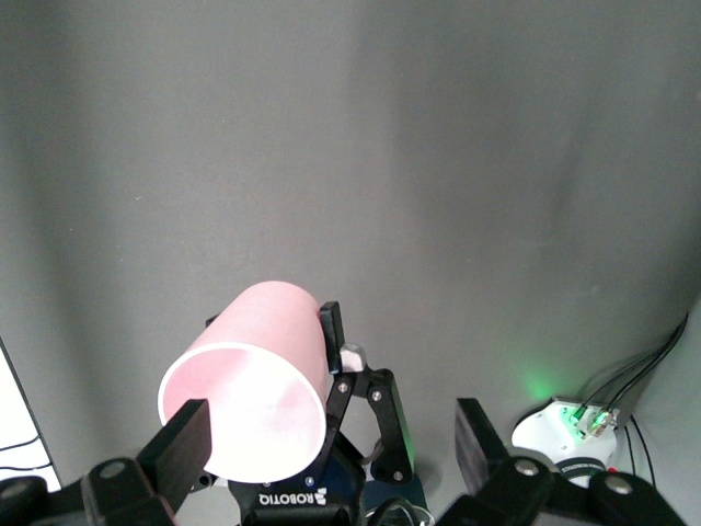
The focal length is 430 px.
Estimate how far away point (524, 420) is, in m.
0.84
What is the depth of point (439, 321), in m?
0.71
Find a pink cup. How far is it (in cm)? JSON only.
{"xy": [252, 404], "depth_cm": 21.9}
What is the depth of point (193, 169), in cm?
55.2
